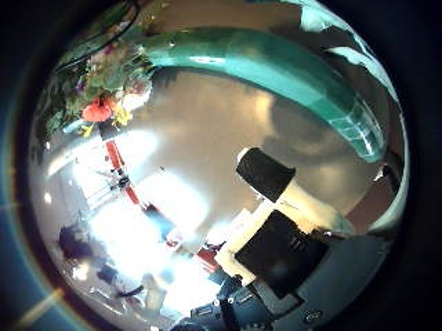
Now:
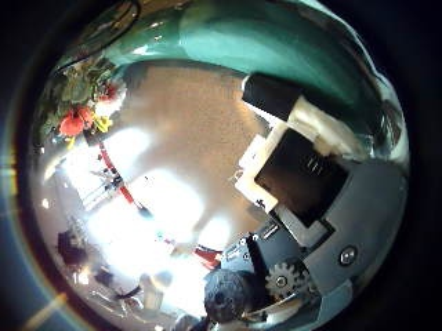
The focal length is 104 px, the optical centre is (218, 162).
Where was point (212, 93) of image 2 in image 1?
[230, 97]
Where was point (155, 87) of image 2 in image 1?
[181, 90]
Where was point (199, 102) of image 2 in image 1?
[220, 104]
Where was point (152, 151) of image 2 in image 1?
[172, 144]
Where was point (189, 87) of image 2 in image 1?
[213, 92]
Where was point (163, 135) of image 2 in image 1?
[186, 130]
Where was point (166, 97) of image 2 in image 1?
[191, 98]
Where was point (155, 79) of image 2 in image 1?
[181, 83]
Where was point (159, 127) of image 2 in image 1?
[182, 123]
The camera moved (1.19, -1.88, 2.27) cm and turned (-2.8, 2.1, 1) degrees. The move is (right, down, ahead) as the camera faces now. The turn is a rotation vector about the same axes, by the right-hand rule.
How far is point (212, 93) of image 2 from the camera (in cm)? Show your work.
Match in image 1: (230, 97)
Lens distortion: too large to triangulate
Depth by eye: about 6.3 cm
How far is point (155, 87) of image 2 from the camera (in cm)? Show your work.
Match in image 1: (181, 90)
Lens distortion: too large to triangulate
Depth by eye: about 8.0 cm
